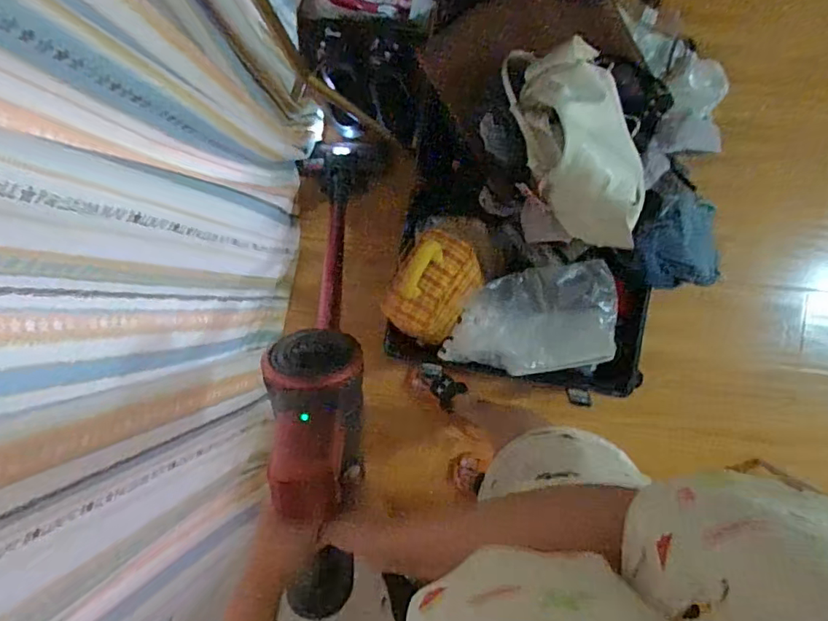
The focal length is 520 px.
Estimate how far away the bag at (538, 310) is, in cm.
110.8
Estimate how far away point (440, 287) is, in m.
1.081
